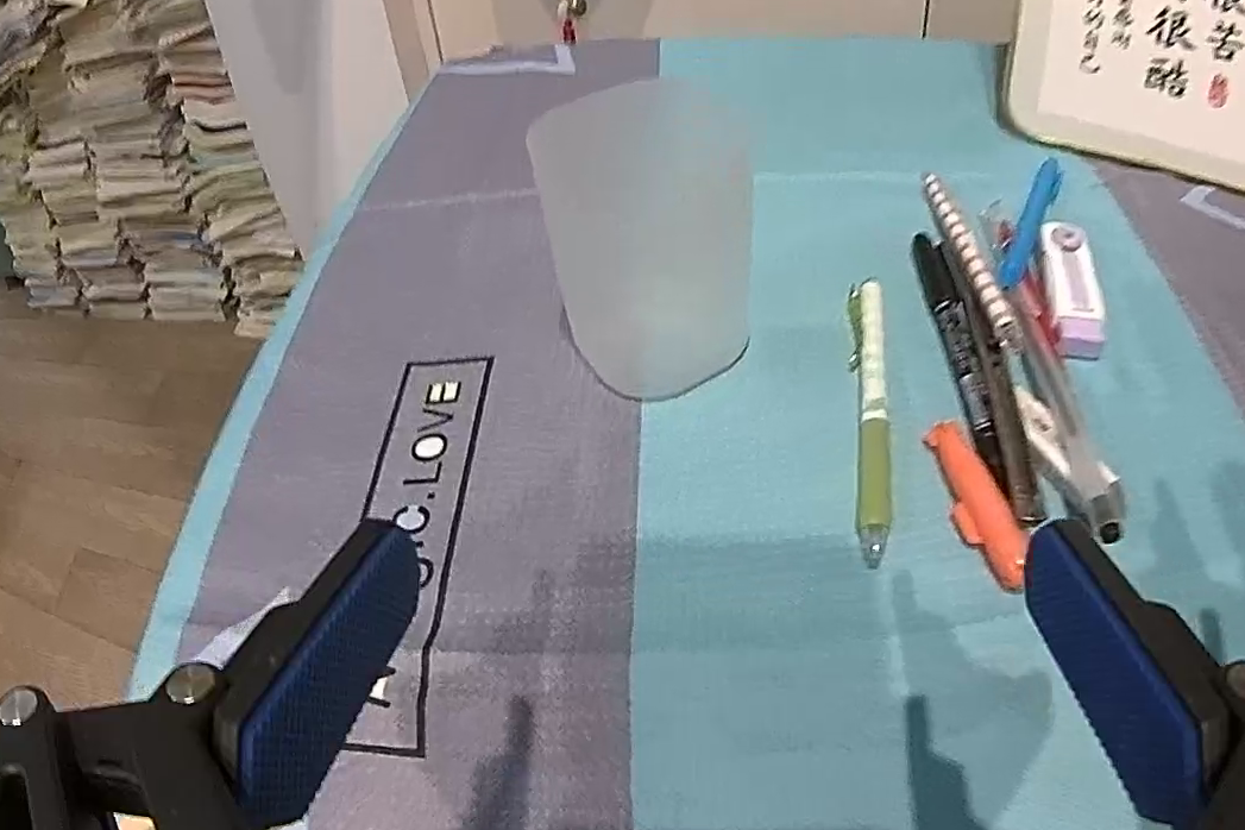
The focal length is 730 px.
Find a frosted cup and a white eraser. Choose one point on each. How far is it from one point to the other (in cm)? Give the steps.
Frosted cup: at (646, 194), depth: about 20.7 cm
White eraser: at (1075, 296), depth: about 28.7 cm
Difference in the image plane: about 17.3 cm
Depth difference = 28.7 - 20.7 = 8.0 cm
Total distance = sqrt(difference in the image plane^2 + depth difference^2) = sqrt(17.3^2 + 8.0^2) = 19.1 cm
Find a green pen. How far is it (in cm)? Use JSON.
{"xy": [863, 301], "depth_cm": 29.6}
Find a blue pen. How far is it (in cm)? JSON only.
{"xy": [1042, 194], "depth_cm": 34.2}
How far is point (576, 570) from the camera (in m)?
0.220
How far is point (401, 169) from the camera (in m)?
0.389
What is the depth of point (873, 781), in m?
0.169
